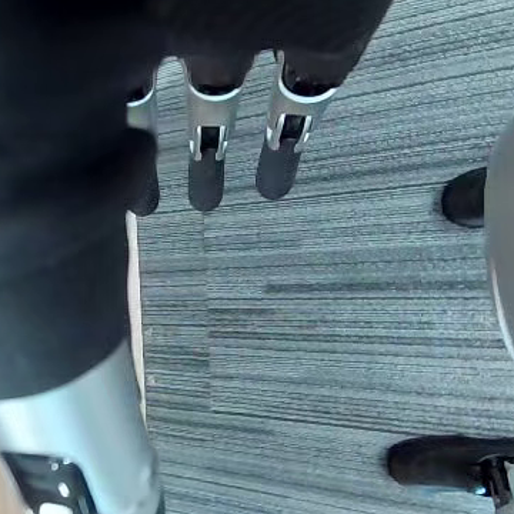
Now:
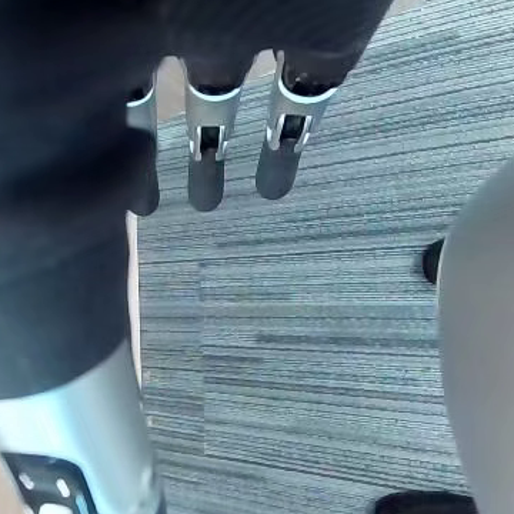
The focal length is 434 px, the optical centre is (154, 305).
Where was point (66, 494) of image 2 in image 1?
on the gripper
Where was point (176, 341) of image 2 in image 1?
[178, 296]
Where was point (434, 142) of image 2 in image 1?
[455, 70]
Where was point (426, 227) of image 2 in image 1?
[446, 162]
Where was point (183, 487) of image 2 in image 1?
[188, 445]
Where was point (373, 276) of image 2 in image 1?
[389, 217]
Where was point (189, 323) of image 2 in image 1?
[192, 275]
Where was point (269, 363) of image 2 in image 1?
[278, 314]
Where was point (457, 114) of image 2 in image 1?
[479, 40]
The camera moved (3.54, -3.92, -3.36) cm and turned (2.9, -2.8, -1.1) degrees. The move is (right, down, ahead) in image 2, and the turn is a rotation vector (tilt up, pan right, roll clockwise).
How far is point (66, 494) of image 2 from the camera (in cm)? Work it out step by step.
Same point in image 1: it moves with the camera, so can't triangulate
Depth by eye ≈ 5.5 cm
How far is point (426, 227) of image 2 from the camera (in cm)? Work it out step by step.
Same point in image 1: (446, 162)
Lens distortion: small
With the camera's turn undone = (446, 162) rotated by (-2.9, 2.8, 1.1) degrees = (476, 187)
Shift in x = 476 - 426 = 50 px
Pixels from centre = 476 - 154 = 322 px
Depth = (focal length * move right - pixels from centre * move ahead) / shift = (434 * 3.54 - 322 * (-3.36)) / 50 = (1536.36 - (-1081.92)) / 50 = 2618.28 / 50 = 52.4 cm
